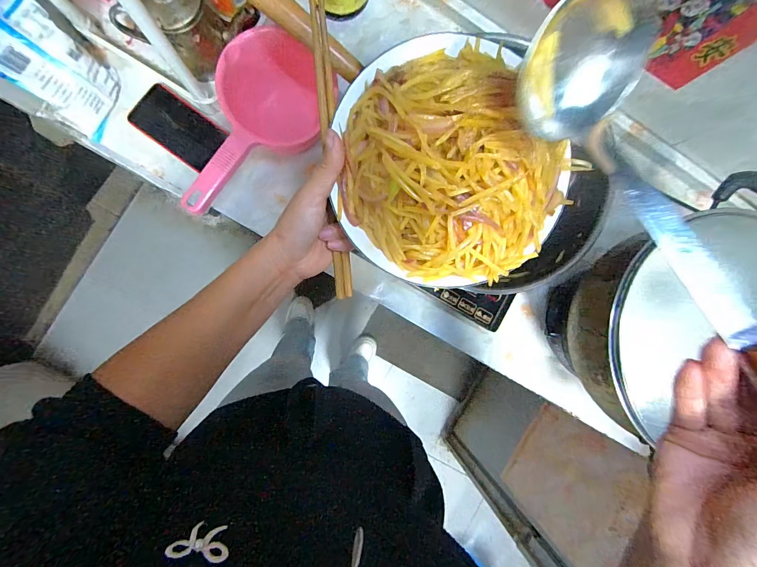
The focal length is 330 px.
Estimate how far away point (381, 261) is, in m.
0.201
